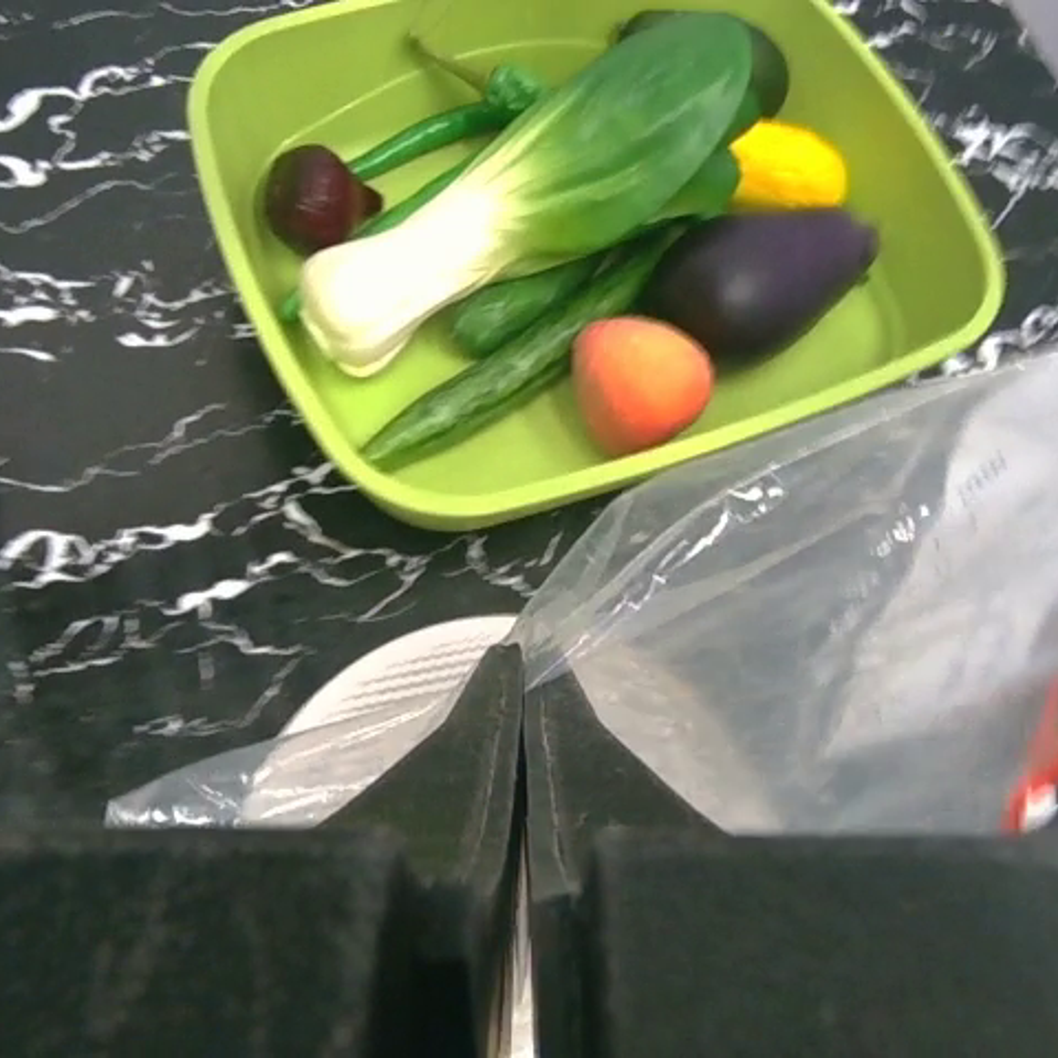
**Looking at the picture, what's the actual width of the dark eggplant seen at (757, 274) in mm? Just the number.**
71

**Estimate the distance that separates the white-and-green leafy stalk seen at (589, 166) and the dark eggplant seen at (757, 274). (Unit: mm) Just the number.**
94

